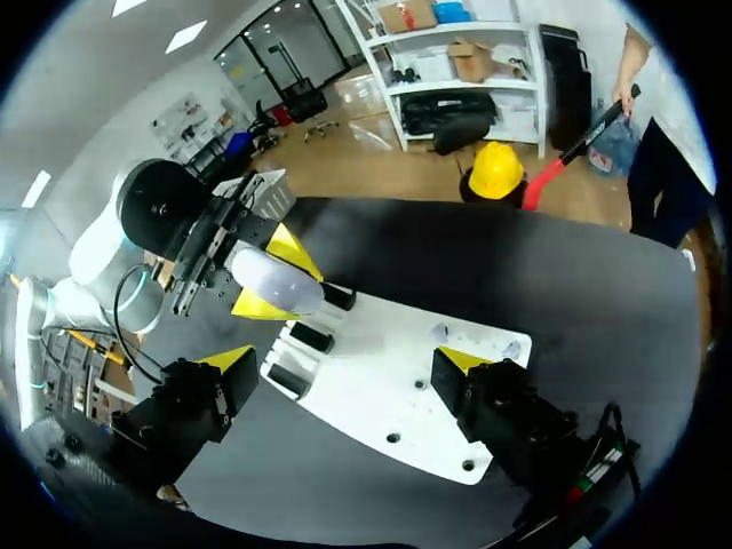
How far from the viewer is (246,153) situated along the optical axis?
2.349m

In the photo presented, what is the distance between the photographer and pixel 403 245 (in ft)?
1.101

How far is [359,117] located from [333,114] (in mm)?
1871

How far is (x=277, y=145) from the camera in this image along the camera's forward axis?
3.387 meters

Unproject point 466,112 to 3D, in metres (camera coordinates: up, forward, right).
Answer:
(1.154, 1.405, 0.853)

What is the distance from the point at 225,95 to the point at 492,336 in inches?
209.10

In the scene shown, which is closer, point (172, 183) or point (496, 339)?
point (172, 183)

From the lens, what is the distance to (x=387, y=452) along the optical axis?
0.184 m

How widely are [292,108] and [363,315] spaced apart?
3299 mm

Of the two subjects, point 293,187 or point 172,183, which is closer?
point 172,183

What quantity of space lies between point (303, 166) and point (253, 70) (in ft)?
9.932

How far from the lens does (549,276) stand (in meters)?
0.218

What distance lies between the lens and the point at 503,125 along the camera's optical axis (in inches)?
49.54

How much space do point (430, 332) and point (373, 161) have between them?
1.971 metres

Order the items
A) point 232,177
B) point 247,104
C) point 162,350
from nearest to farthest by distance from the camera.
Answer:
point 162,350, point 232,177, point 247,104

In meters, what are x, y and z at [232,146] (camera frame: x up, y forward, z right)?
(1.959, 3.284, -1.963)

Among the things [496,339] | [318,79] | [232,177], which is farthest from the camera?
[318,79]

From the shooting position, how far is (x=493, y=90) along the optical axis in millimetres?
1209

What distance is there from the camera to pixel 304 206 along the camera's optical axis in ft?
1.635

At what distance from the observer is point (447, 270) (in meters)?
0.284

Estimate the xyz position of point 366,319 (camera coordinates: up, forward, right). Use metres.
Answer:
(-0.064, 0.284, 0.017)

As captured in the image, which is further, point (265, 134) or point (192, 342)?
point (265, 134)

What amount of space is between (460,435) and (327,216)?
0.400m
